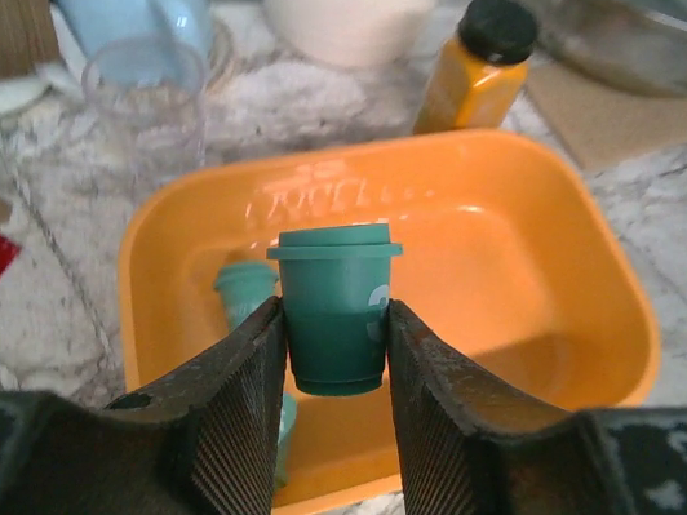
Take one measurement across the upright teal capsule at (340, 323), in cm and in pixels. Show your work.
Actual span ≈ 4.4 cm
Endpoints: (333, 228), (347, 395)
Span in the image = √((347 − 333)² + (395 − 228)²) = 168 px
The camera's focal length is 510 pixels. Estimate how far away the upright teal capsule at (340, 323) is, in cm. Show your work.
Depth = focal length × actual span ÷ span in the image = 510 × 4.4 ÷ 168 = 13.4 cm
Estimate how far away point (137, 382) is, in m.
0.202
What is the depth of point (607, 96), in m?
0.397
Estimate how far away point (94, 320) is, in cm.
27.7
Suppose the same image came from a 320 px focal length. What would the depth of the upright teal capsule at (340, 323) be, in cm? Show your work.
Depth = focal length × actual span ÷ span in the image = 320 × 4.4 ÷ 168 = 8.4 cm
